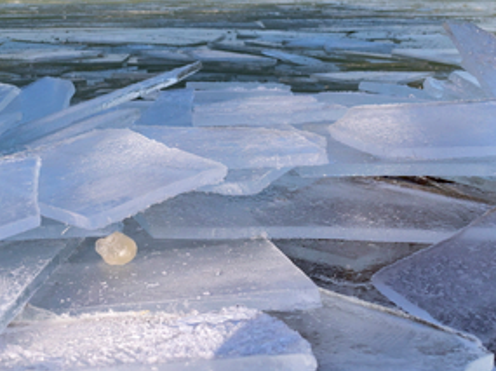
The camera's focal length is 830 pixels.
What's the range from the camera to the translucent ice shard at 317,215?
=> 176.9 centimetres.
